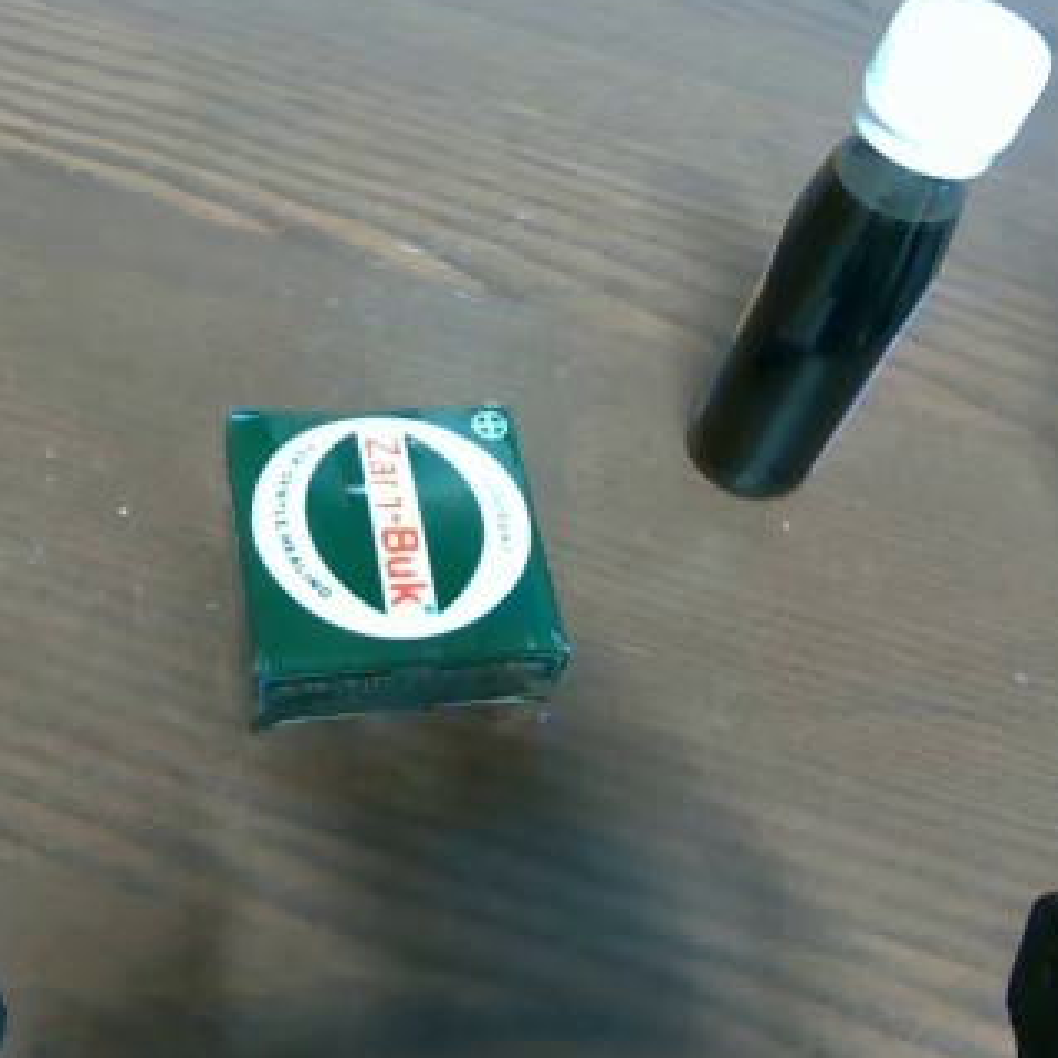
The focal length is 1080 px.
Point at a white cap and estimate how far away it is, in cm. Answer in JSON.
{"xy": [960, 64], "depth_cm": 19.4}
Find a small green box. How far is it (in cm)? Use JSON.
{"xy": [399, 598], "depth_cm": 20.7}
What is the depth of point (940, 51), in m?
0.195
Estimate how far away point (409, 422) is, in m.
0.231
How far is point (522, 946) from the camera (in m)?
0.200
